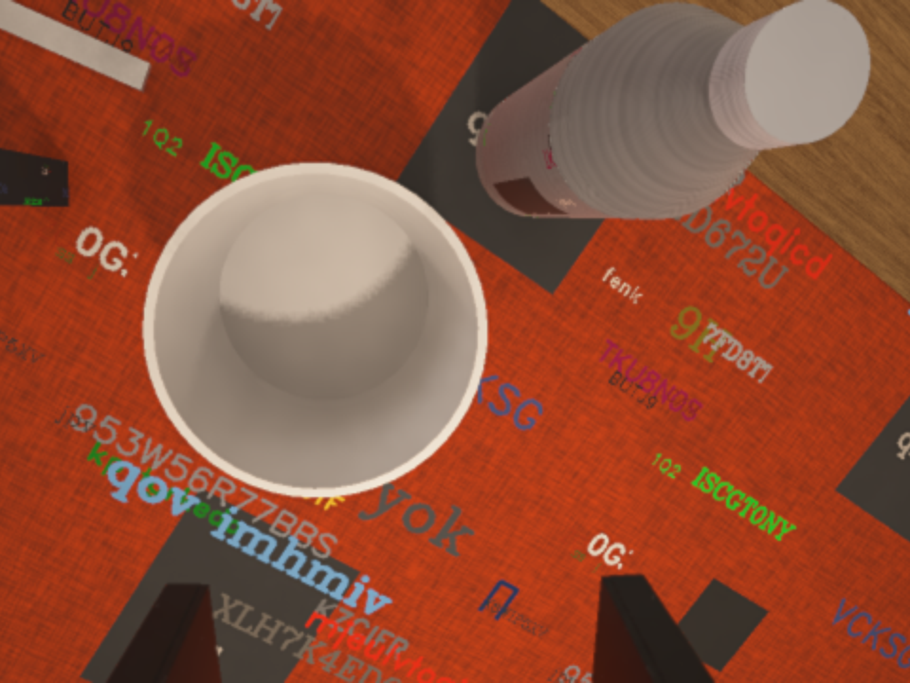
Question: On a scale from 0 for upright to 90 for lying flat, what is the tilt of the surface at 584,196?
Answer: 0 deg.

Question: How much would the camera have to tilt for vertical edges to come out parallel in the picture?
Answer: 74 deg.

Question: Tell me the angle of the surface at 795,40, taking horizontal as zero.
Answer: 0 deg.

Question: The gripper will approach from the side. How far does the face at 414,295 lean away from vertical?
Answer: 90 deg.

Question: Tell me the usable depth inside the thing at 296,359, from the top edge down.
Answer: 101 mm.

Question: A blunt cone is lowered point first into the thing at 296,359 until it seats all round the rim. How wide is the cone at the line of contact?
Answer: 117 mm.

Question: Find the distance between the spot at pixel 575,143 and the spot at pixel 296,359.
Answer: 188 mm.

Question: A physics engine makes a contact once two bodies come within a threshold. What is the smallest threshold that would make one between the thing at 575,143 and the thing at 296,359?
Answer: 41 mm.

